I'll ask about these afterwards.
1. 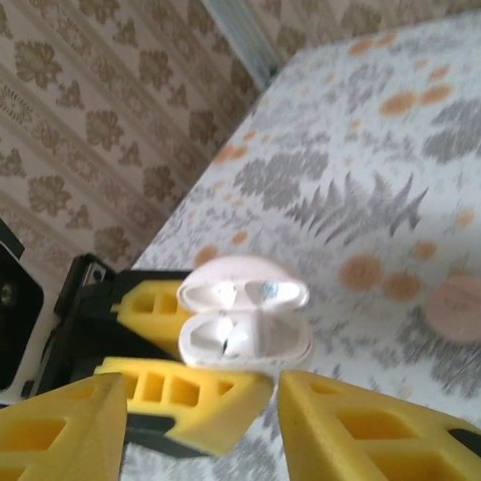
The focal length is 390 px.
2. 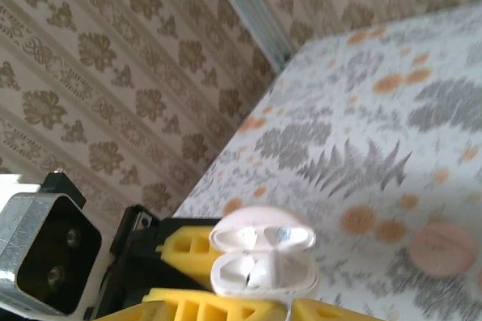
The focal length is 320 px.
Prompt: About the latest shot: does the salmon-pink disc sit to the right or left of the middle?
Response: right

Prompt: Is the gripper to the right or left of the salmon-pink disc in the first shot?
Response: left

